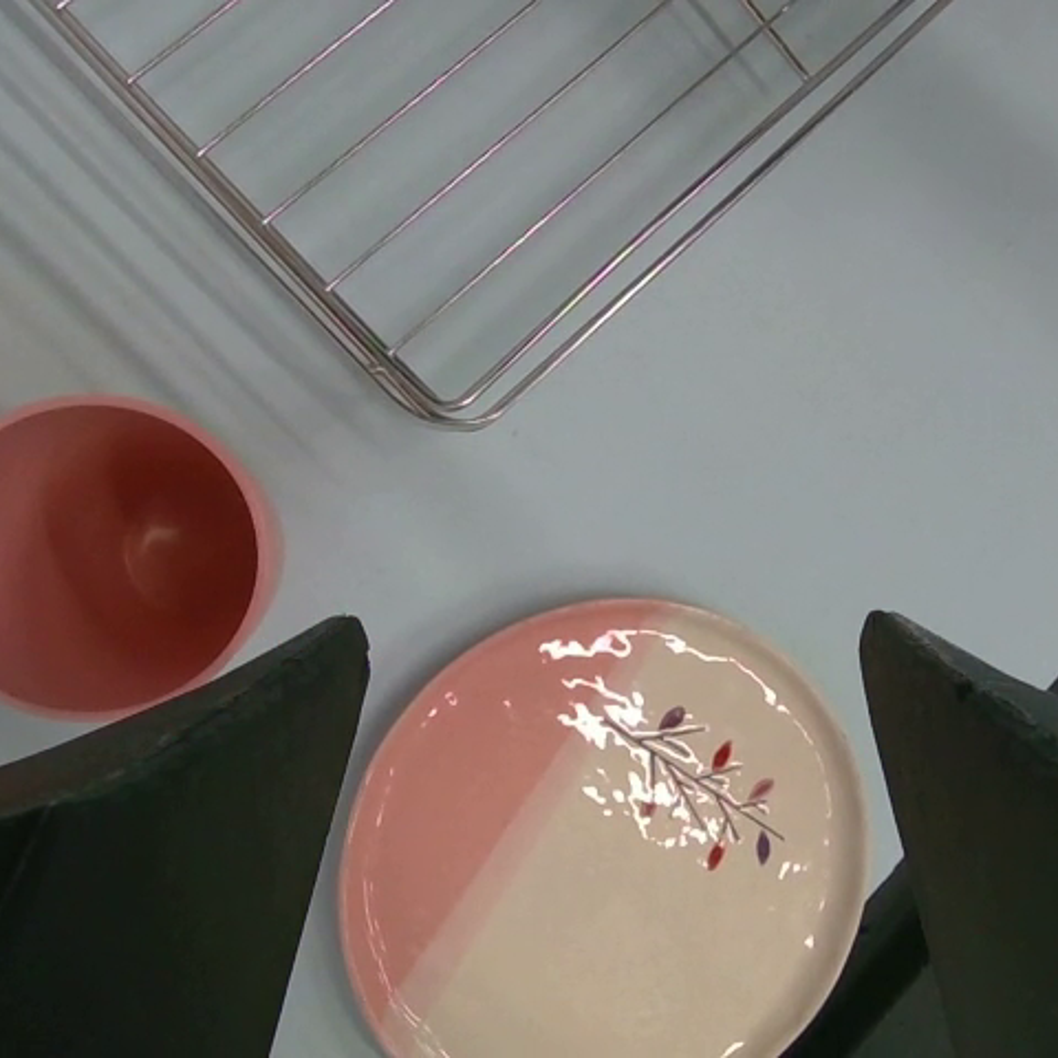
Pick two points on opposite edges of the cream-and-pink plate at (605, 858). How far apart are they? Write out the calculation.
True span ≈ 20.5 cm
Opposite edges: (349, 828), (865, 828)
Apparent span = 865 - 349 = 516 px
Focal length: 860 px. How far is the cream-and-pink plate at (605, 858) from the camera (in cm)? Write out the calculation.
Distance = focal length × true span / apparent span = 860 × 20.5 / 516 = 34.2 cm
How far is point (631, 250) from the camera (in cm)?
33.8
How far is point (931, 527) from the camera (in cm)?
37.3
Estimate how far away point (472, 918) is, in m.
0.32
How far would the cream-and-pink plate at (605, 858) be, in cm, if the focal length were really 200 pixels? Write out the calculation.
Distance = focal length × true span / apparent span = 200 × 20.5 / 516 = 7.9 cm
